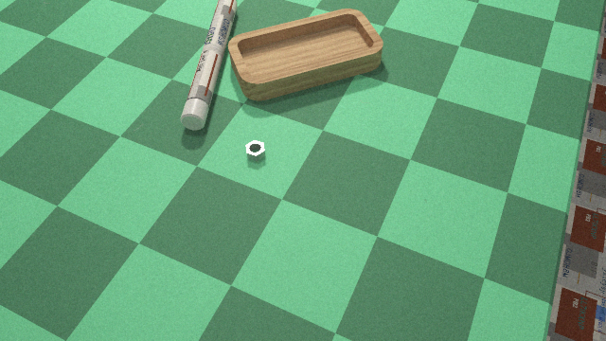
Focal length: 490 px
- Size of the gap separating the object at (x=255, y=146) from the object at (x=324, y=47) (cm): 3
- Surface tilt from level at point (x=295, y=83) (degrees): 90
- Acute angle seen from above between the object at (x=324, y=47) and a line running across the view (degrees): 20
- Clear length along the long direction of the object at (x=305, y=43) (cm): 8
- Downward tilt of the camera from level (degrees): 53
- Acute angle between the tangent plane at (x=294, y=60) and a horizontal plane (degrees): 0
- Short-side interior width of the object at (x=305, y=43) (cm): 4
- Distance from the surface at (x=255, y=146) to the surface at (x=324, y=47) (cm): 9
